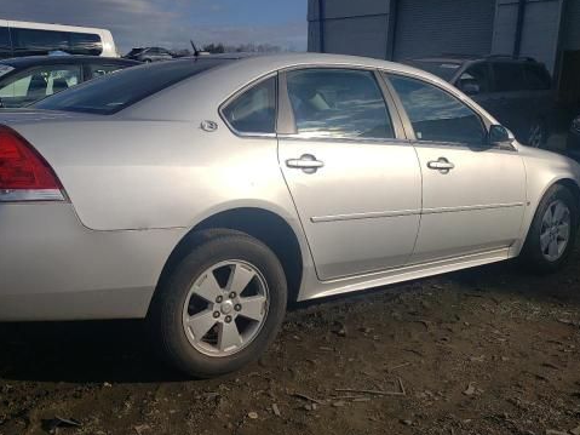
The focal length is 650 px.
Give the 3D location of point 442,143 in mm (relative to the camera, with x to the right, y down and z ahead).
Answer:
(933, -453, 4031)

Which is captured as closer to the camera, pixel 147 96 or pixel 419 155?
pixel 147 96

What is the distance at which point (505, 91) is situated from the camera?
9.73 m

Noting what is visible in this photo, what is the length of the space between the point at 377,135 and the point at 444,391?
144 centimetres

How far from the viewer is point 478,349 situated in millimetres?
3607

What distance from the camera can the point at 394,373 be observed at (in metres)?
3.27

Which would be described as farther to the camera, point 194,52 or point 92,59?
point 92,59

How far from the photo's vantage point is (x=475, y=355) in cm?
353

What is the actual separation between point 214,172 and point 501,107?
7.56 meters

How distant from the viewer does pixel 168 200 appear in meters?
2.78

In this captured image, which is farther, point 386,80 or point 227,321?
point 386,80

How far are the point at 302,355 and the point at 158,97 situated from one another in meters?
1.51

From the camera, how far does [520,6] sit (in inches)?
639

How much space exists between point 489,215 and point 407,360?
131cm

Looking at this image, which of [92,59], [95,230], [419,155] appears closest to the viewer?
[95,230]

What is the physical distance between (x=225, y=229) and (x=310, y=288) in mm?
668

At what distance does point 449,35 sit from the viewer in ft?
59.7

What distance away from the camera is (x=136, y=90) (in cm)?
326

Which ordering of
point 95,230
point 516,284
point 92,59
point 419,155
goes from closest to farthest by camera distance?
1. point 95,230
2. point 419,155
3. point 516,284
4. point 92,59

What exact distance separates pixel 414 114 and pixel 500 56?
6.76m

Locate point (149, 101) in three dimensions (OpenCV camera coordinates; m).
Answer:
(-0.66, -0.54, 3.03)

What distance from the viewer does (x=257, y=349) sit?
126 inches

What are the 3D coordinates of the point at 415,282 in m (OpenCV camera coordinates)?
(0.89, 0.46, 4.65)
